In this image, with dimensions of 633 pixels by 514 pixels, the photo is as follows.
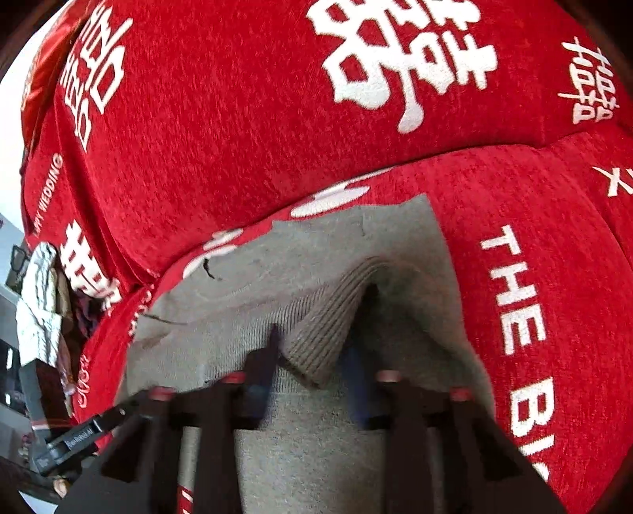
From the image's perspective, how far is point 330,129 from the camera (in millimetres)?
211

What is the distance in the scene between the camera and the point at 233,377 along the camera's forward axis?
7.8 centimetres

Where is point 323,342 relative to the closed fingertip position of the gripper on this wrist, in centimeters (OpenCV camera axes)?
(0.4, -0.7, -3.2)

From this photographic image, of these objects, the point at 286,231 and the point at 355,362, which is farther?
the point at 286,231

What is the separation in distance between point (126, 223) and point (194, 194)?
0.569 ft

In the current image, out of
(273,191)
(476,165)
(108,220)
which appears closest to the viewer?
(476,165)

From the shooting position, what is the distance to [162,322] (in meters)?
0.30

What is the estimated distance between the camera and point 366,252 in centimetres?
19.1

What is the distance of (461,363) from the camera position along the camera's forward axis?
10.4cm

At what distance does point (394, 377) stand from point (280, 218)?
273 millimetres

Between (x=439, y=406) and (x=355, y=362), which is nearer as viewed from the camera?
(x=439, y=406)

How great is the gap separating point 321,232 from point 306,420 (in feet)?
0.56

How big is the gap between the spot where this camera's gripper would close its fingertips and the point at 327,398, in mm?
40

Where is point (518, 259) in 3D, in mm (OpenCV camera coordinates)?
(157, -8, 133)

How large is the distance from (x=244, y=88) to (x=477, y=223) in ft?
0.81

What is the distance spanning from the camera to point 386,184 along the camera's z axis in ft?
0.83

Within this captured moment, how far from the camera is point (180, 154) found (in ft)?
0.78

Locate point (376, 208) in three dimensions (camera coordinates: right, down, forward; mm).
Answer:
(63, -59, 221)

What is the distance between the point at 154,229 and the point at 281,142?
25.3cm

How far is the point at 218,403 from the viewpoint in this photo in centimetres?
6.3

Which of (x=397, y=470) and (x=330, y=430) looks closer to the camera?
(x=397, y=470)

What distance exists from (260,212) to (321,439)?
0.28 m

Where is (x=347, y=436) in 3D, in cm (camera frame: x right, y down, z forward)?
(2.1, 9.2, 11.0)

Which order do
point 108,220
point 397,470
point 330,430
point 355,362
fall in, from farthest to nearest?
point 108,220
point 330,430
point 355,362
point 397,470

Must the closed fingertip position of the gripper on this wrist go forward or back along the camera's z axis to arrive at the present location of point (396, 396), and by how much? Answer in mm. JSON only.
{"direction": "back", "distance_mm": 64}

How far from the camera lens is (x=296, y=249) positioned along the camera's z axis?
0.24 m

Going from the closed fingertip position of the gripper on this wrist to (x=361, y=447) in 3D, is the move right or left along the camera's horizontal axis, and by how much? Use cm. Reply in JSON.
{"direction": "right", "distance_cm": 2.6}
